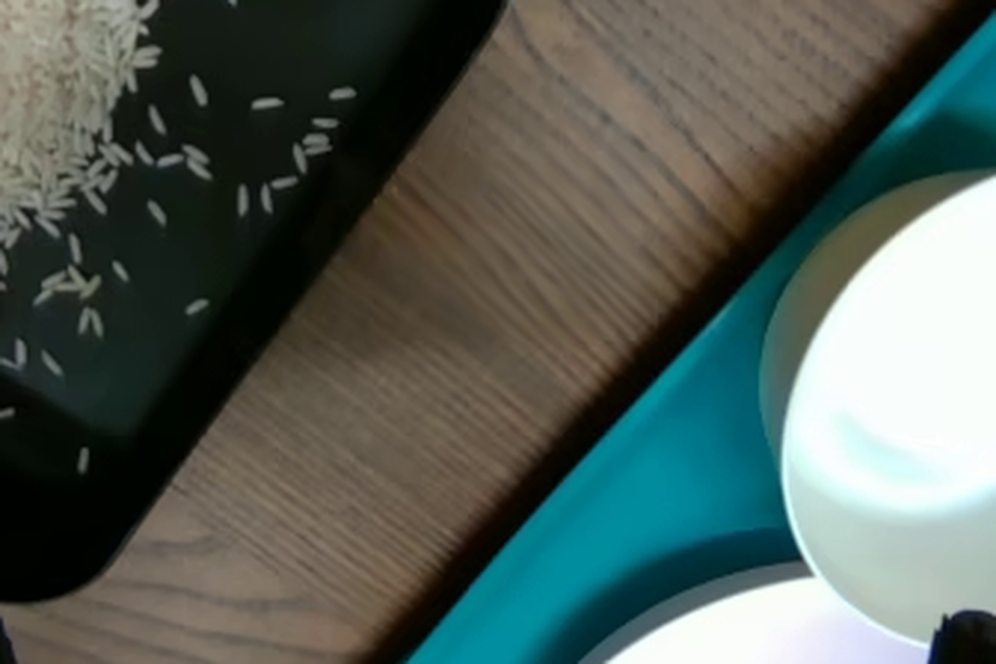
After a pan to centre the black tray at (321, 40) that stops halfway, on which side of centre does the black tray at (321, 40) remain, right or left?
Answer:
left
To spot the teal tray at (706, 452) near the beginning of an edge-to-edge sweep of the photo, should the sweep begin at the left or right edge?
Answer:
right
If x were measured rightward from the left edge, which of the black tray at (321, 40) and the image centre would have the higher x, the centre or the object?
Answer:
the centre
